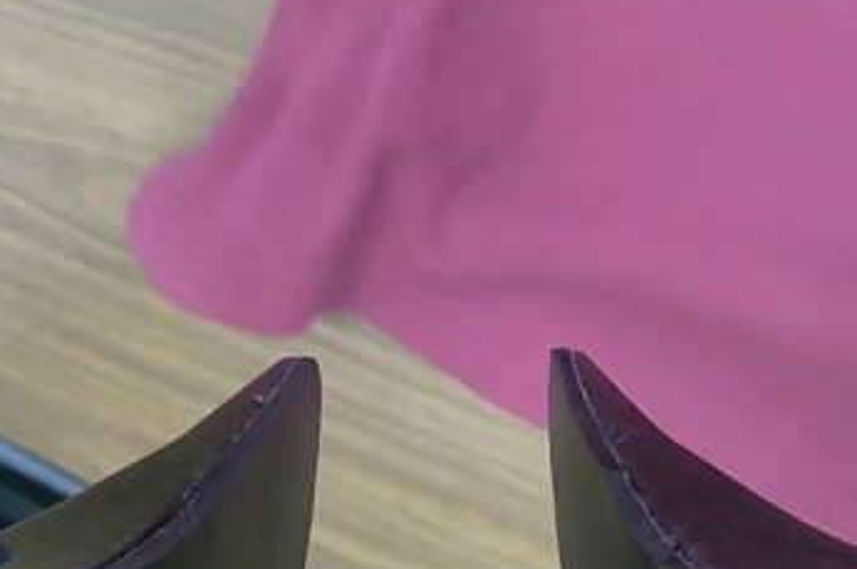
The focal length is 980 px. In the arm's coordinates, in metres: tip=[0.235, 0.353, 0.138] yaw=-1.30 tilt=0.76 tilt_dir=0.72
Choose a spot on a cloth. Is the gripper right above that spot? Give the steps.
Cloth: at (761, 35)
Where the gripper would land: (611, 246)
Error right in the picture ≈ 0.035 m
Error up in the picture ≈ 0.051 m
Picture right, in the arm's axes = (cos(yaw), sin(yaw)) = (cos(-1.30), sin(-1.30)) = (0.267, -0.964)
Picture up, in the arm's axes = (-sin(yaw), cos(yaw)) = (0.964, 0.267)
Move = error right × picture right + error up × picture up = 0.035 × (0.267, -0.964) + 0.051 × (0.964, 0.267) = (0.059, -0.020) m
New position = tip + move = (0.235, 0.353) + (0.059, -0.020) = (0.294, 0.333) m
Length of the move = √(0.059² + (-0.020)²) = 0.062 m
Lined up (within 0.02 m)? 0.062 ≥ 0.02, so no
